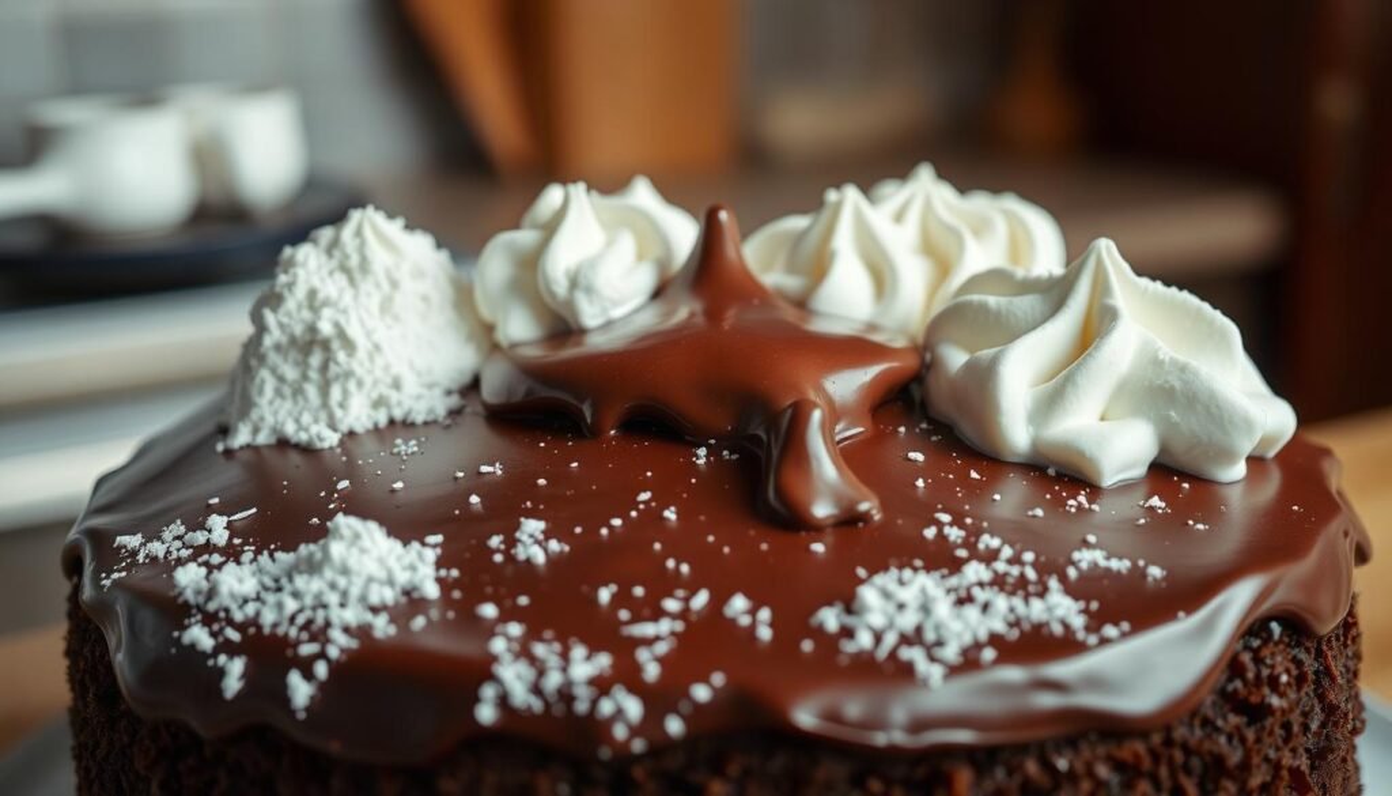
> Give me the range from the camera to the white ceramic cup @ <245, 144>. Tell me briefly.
Roughly 1171 mm from the viewpoint.
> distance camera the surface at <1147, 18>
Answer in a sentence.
It's about 1639 mm away.
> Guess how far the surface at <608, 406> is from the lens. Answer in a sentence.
Its depth is about 722 mm.
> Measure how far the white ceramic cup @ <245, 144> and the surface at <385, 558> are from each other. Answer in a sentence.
It's about 566 mm.
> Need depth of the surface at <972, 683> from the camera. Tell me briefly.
608 mm, roughly.
